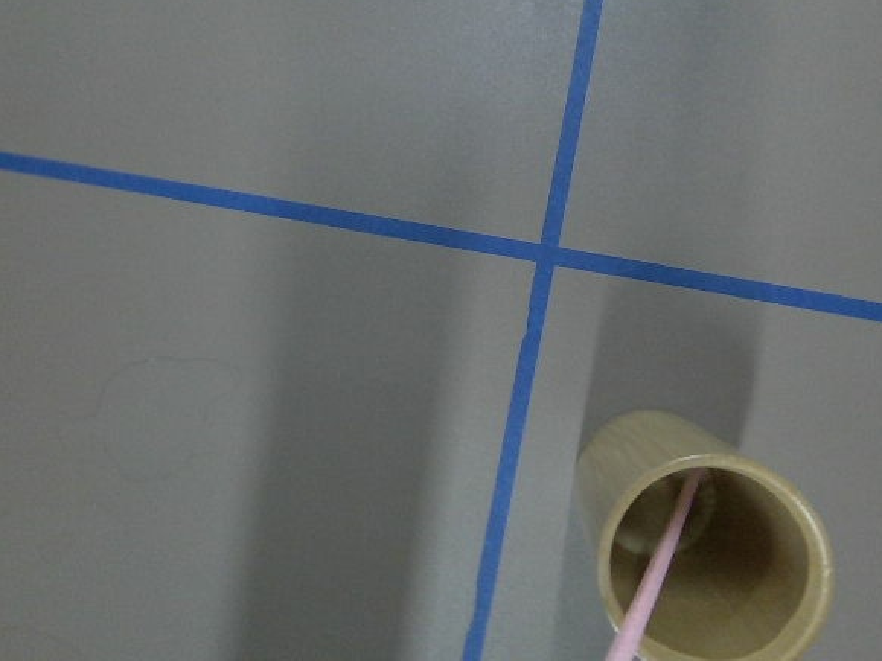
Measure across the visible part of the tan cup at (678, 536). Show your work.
True span ≈ 8.1 cm
Opposite edges: (593, 536), (826, 536)
Span in the image = 826 - 593 = 233 px
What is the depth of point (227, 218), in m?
0.387
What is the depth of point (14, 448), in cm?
38.7
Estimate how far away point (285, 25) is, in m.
0.390
